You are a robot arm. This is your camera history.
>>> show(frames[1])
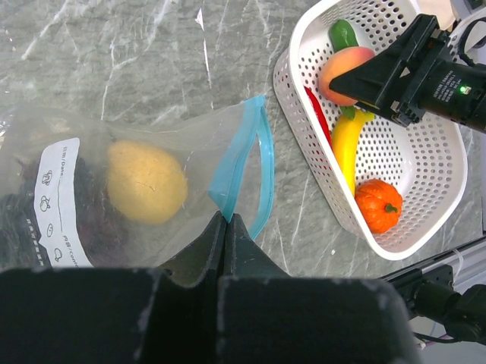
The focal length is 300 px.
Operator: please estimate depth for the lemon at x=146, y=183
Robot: 27.4 cm
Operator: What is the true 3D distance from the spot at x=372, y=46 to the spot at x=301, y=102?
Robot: 22.9 cm
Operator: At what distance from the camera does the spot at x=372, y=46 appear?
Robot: 46.4 cm
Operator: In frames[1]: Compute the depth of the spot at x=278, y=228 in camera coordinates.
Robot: 42.7 cm
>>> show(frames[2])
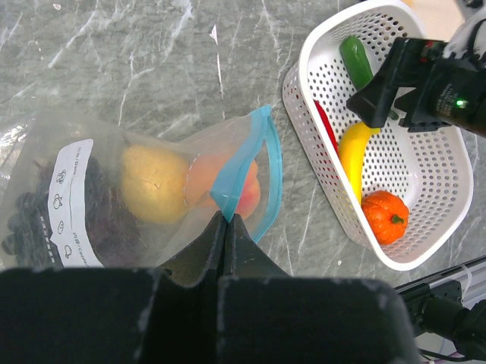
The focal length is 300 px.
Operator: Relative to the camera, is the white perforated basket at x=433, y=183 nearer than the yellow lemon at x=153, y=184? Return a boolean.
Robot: false
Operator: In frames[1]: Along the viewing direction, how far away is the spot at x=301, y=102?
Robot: 33.4 cm
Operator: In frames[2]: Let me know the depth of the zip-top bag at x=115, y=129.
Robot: 33.9 cm
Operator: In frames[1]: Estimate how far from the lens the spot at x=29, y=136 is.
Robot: 29.7 cm
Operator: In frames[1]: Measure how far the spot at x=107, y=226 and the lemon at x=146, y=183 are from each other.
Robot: 8.9 cm
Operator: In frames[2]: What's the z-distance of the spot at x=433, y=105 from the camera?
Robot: 32.0 cm
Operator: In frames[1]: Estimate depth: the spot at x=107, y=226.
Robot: 32.2 cm
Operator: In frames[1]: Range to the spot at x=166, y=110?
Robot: 35.3 cm
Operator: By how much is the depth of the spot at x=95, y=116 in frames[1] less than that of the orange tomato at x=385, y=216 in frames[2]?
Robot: 11.4 cm
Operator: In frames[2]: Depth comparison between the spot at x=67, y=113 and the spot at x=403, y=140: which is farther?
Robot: the spot at x=403, y=140
